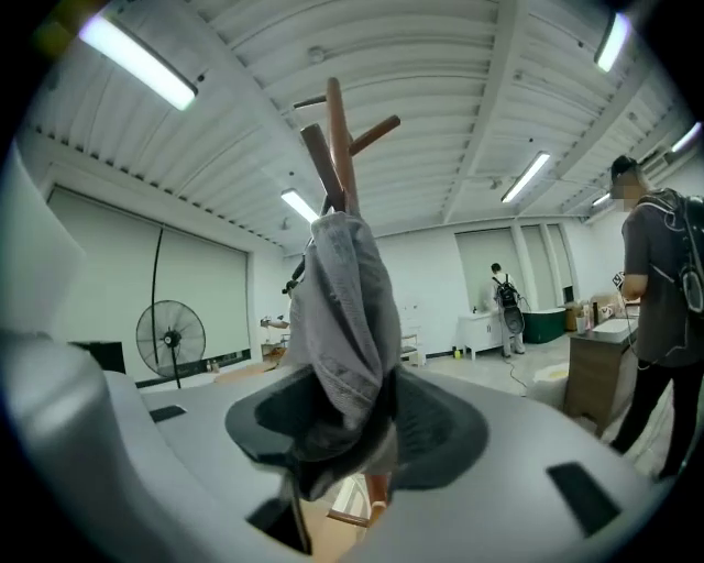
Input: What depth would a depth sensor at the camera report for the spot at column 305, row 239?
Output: Its depth is about 4.83 m.
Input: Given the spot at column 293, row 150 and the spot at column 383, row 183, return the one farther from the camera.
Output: The spot at column 383, row 183 is farther.
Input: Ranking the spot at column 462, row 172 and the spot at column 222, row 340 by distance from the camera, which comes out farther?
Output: The spot at column 222, row 340 is more distant.
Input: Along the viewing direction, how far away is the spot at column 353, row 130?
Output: The spot at column 353, row 130 sits about 1.75 m away.
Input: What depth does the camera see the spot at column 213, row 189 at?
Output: That's 2.24 m.
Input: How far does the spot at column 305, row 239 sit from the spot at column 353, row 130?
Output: approx 3.48 m
